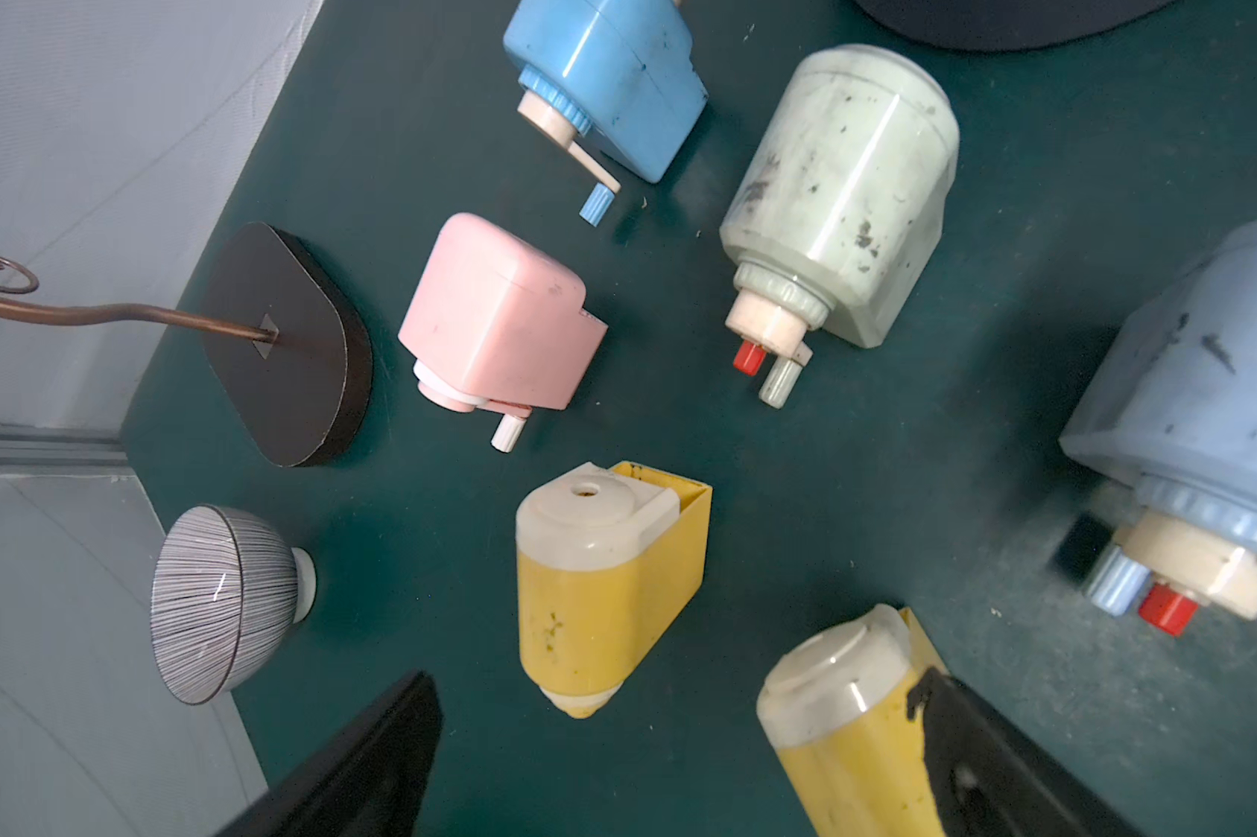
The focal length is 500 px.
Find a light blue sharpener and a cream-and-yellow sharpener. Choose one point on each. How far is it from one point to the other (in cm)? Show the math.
Light blue sharpener: at (598, 45), depth ≈ 19.8 cm
Cream-and-yellow sharpener: at (613, 526), depth ≈ 16.3 cm
Gap in the image plane ≈ 17.1 cm
Depth gap = 19.8 − 16.3 = 3.5 cm
Distance = √(gap in the image plane² + depth gap²) = √(17.1² + 3.5²) = 17.5 cm
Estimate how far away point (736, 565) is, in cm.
22.9
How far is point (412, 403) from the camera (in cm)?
32.9
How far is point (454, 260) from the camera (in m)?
0.212
